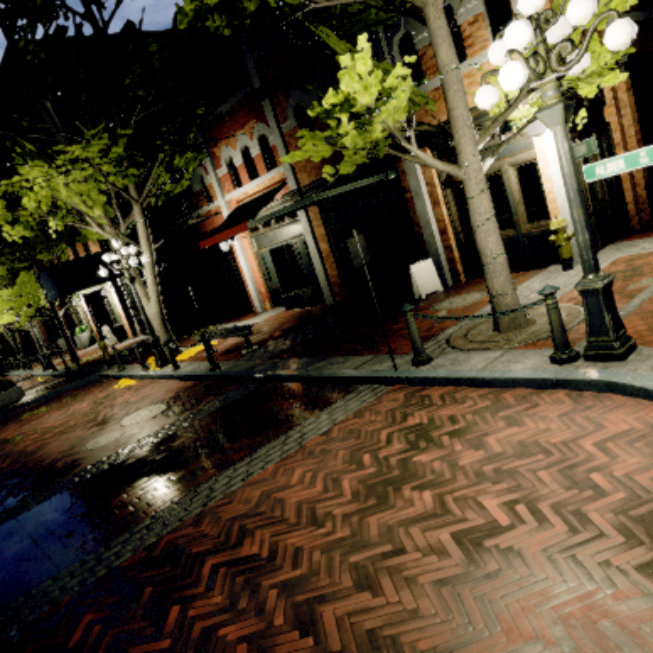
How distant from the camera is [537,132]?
995 cm

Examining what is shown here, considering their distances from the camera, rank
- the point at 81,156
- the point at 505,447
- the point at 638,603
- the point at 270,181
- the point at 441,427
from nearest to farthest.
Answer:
the point at 638,603, the point at 505,447, the point at 441,427, the point at 81,156, the point at 270,181

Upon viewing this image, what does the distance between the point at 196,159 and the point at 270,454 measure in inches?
401

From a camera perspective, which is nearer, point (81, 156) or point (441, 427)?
point (441, 427)

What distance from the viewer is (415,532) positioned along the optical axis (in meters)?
4.20

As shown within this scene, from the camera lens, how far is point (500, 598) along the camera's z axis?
335 centimetres

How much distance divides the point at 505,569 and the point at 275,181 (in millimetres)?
14731

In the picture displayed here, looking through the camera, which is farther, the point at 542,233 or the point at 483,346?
the point at 542,233

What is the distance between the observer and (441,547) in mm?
3957

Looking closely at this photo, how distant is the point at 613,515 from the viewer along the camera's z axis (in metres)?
3.85

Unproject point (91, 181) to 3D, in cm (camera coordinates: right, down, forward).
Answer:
(-575, -353, 1270)

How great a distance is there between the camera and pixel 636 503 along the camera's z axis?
391cm

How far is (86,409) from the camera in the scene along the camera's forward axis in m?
12.9

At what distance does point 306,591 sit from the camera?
3843 millimetres

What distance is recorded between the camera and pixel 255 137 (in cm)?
1668

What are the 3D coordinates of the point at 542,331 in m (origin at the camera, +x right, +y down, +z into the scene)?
(2.79, 0.09, 7.61)

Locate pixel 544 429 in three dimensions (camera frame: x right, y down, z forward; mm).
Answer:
(1971, 968, 5272)

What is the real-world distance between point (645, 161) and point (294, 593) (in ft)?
16.1

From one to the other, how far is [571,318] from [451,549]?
191 inches

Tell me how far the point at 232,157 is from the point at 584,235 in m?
14.3

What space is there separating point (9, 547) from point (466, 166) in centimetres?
769

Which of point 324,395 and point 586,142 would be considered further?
point 324,395

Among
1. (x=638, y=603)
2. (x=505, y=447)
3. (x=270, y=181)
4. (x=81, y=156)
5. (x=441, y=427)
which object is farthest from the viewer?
(x=270, y=181)
